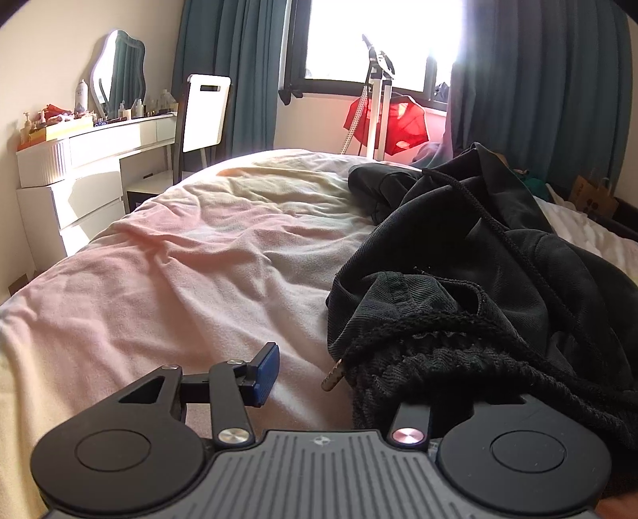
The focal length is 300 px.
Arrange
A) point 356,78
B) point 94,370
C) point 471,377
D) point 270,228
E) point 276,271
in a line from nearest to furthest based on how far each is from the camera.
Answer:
point 471,377
point 94,370
point 276,271
point 270,228
point 356,78

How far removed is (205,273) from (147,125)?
4.236 feet

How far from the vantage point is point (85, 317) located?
0.186m

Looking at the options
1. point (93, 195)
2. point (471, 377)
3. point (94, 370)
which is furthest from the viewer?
point (93, 195)

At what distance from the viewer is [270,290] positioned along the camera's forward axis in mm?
251

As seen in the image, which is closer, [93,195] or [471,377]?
[471,377]

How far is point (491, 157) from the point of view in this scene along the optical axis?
1.242ft

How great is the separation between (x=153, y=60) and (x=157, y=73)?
0.108 meters

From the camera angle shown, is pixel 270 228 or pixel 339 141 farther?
pixel 339 141

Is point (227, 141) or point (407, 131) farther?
point (227, 141)

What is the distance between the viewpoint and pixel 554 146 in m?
1.234

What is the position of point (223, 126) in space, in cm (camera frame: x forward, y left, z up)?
(133.4, 50.3, 77.7)

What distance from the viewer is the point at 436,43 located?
1.312 meters

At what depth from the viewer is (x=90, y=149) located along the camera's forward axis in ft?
2.634

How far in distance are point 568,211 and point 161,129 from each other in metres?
1.671

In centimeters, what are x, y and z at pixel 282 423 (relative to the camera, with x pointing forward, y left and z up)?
(15.2, 2.2, -8.1)

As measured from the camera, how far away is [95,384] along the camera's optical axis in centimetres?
14.0

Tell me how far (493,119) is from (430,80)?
456mm

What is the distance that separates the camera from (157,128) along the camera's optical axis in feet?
3.788

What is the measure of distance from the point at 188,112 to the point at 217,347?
1233 millimetres

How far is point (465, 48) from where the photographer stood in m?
1.074

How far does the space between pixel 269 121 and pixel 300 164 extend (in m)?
1.307

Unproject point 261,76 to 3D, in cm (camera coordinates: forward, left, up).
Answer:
(146.0, 35.6, 120.2)
